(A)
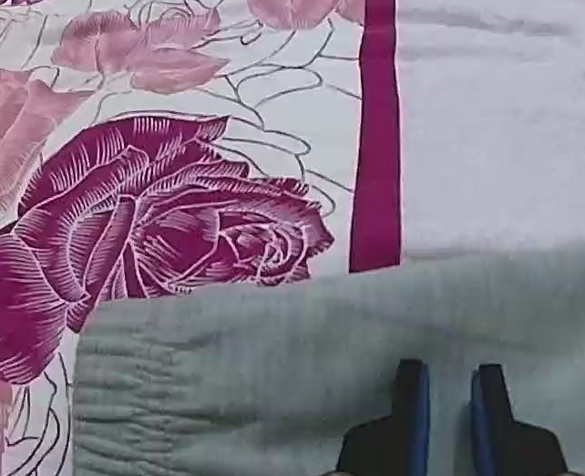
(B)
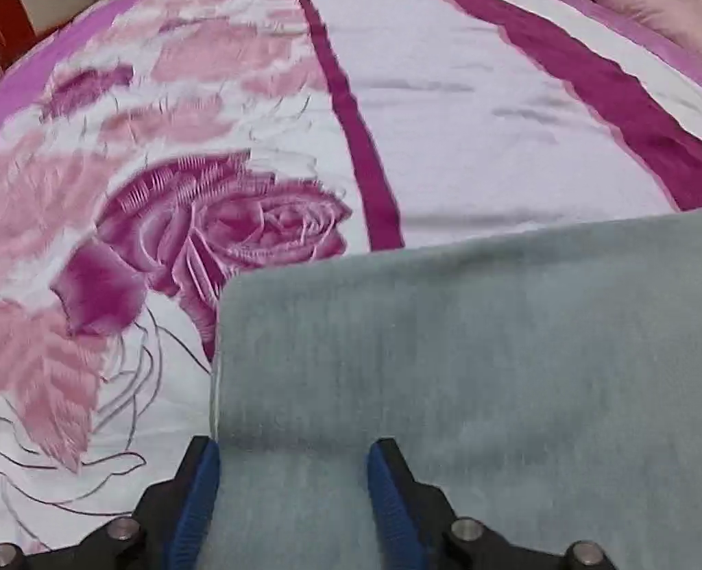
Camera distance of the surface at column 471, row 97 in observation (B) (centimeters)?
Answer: The camera is 26.7 centimeters from the surface at column 471, row 97 in observation (B).
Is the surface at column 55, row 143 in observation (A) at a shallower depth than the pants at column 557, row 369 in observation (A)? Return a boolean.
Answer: False
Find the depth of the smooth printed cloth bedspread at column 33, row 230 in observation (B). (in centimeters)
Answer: That's 16.6 centimeters.
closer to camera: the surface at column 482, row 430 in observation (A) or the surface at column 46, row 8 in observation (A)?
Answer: That would be the surface at column 482, row 430 in observation (A).
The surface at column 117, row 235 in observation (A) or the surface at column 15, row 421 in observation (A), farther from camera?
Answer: The surface at column 117, row 235 in observation (A), it's more distant.
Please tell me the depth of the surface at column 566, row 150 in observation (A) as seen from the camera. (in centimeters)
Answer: The depth is 19.3 centimeters.
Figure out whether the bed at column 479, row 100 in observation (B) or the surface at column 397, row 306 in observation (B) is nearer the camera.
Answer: The surface at column 397, row 306 in observation (B) is nearer.
